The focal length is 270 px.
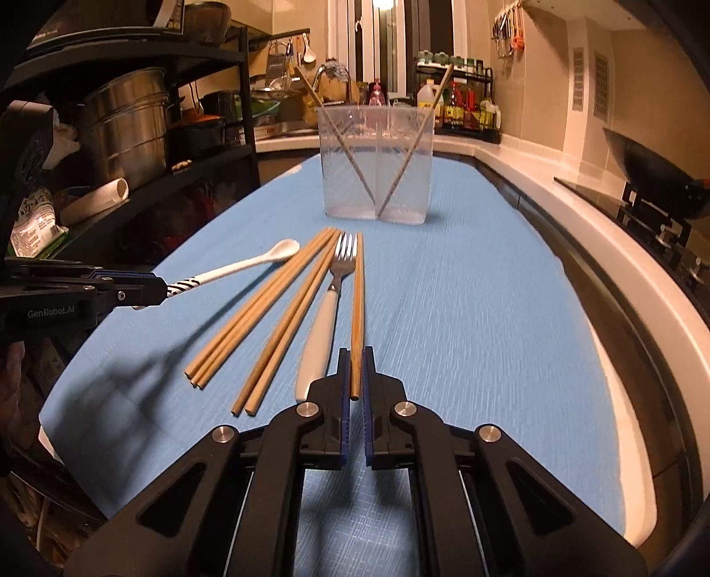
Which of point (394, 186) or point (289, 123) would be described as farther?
point (289, 123)

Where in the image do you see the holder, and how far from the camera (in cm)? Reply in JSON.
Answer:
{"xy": [376, 164], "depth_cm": 32.3}

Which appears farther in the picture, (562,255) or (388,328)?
(562,255)

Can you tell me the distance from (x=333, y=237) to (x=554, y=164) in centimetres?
100.0

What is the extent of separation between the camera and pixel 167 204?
633 mm

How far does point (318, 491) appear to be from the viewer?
107mm

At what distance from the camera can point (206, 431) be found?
5.10 inches

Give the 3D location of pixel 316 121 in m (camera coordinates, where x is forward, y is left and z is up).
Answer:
(1.229, 0.201, 0.891)

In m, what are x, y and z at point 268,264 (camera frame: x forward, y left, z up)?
(0.274, 0.090, 0.027)

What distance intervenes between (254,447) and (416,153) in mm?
339

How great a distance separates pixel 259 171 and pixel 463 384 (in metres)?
1.05

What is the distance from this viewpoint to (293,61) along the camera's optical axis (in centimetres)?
105.8

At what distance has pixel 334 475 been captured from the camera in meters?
0.11

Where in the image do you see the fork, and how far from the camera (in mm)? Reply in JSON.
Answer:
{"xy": [330, 302], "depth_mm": 210}

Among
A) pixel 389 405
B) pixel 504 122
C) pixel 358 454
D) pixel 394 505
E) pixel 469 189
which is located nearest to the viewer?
pixel 389 405

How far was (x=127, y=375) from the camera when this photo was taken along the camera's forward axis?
0.503 ft

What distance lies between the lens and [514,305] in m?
0.21

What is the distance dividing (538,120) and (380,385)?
1.20 metres

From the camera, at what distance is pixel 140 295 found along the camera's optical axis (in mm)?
129
